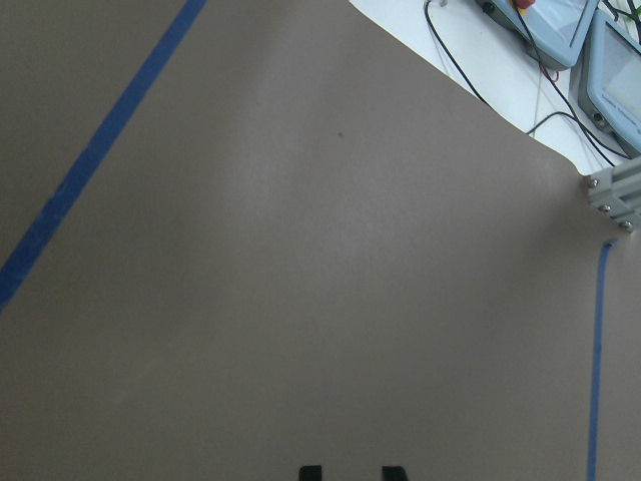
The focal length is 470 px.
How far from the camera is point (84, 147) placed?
0.237 m

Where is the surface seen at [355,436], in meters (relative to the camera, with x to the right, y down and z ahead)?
(0.019, 0.109, 0.264)

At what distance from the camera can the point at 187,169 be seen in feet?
0.855

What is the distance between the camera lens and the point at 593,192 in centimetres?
42.9

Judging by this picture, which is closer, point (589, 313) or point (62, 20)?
point (62, 20)

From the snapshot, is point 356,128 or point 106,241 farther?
point 356,128

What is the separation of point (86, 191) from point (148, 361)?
8.9 centimetres

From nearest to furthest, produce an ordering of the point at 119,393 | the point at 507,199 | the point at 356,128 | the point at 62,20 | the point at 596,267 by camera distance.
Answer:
the point at 119,393 < the point at 62,20 < the point at 356,128 < the point at 507,199 < the point at 596,267

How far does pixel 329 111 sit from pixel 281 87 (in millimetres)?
36

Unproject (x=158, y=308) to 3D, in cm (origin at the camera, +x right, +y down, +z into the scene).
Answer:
(-8.1, 3.2, 23.3)

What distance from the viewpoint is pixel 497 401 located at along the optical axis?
32.1 cm

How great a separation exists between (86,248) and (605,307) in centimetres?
41.2

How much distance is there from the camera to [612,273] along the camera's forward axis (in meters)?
0.429

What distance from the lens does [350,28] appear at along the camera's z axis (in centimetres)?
35.4

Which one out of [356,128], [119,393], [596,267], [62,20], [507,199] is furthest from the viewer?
[596,267]

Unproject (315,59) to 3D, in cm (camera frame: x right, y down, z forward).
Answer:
(-0.4, -13.0, 32.9)

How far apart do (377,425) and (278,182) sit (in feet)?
0.511

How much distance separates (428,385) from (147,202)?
202 mm

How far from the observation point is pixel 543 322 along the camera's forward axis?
36.6 centimetres

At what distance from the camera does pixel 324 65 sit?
33.1 cm

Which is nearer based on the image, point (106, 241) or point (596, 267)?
point (106, 241)

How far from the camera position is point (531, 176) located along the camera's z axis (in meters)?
0.410

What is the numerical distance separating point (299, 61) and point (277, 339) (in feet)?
0.622
